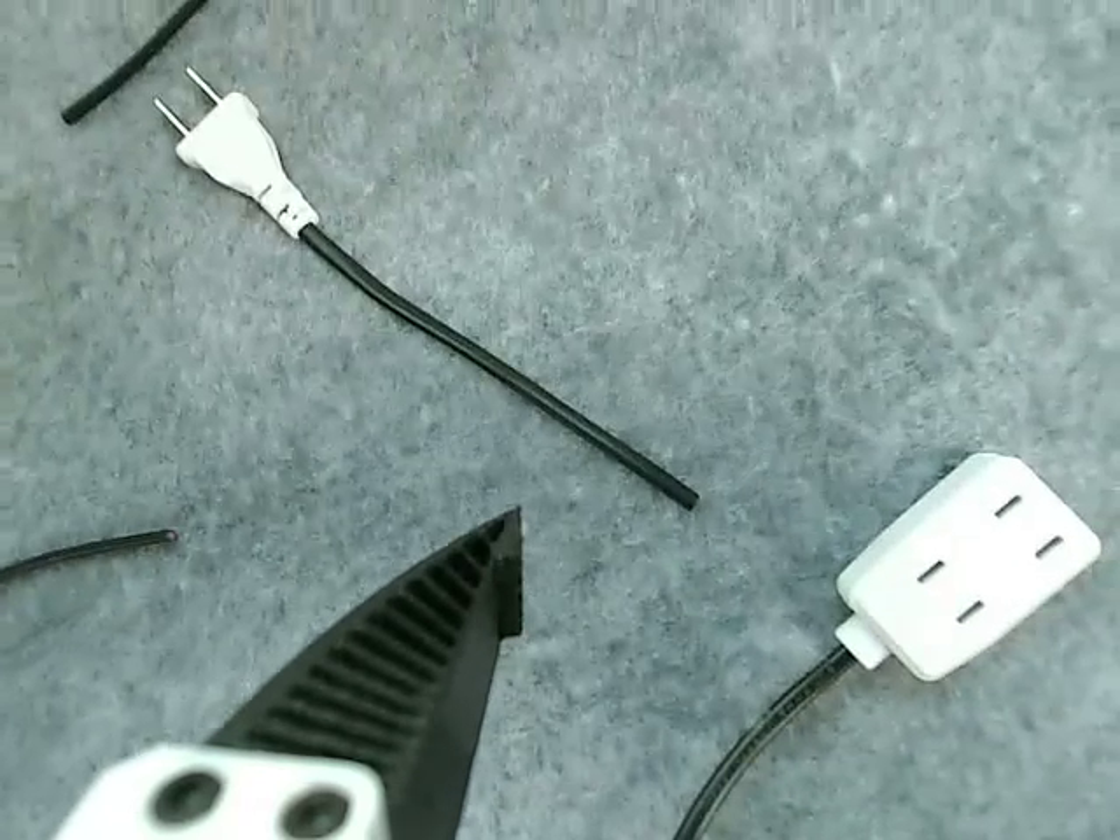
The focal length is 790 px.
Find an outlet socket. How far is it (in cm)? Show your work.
Pixel: (972, 564)
Edges: (855, 658), (1052, 492)
Size in pixels = √((1052 − 855)² + (658 − 492)²) = 258 px
True size ≈ 5.6 cm
Distance from the camera = focal length × true size / size in pixels = 790 × 5.6 / 258 = 17.1 cm
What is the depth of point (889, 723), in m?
0.194
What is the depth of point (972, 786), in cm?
19.1
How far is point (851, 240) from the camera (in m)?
0.195
